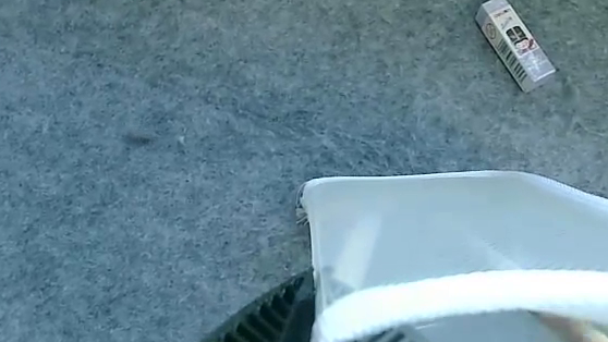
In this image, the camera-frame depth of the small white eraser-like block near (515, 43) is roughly 291 mm.
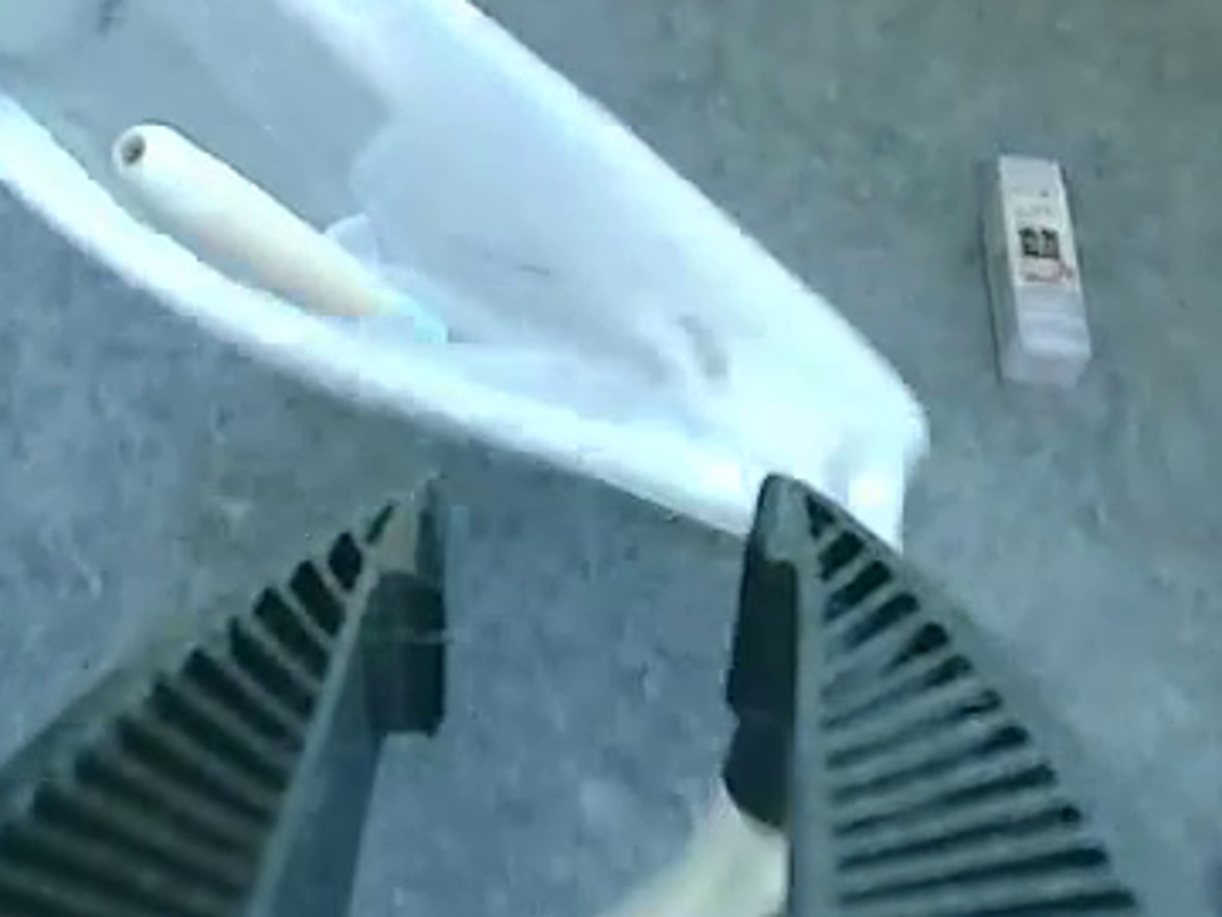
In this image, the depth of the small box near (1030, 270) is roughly 359 mm.
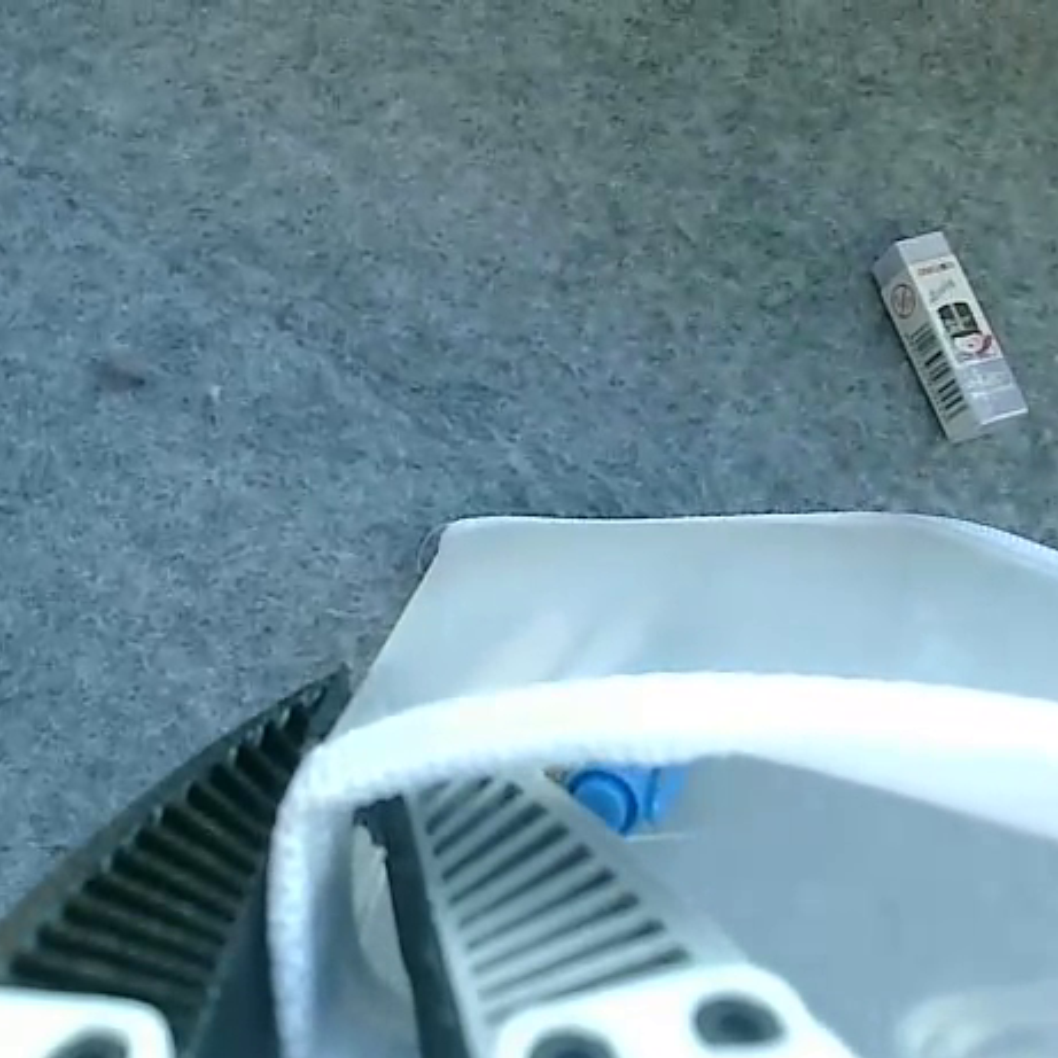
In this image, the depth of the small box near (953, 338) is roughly 287 mm.
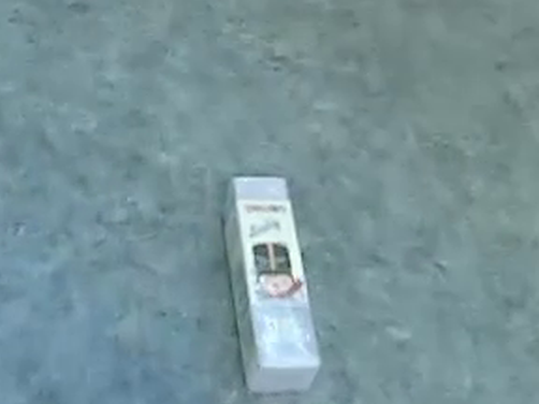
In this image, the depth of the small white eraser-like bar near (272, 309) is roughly 222 mm.
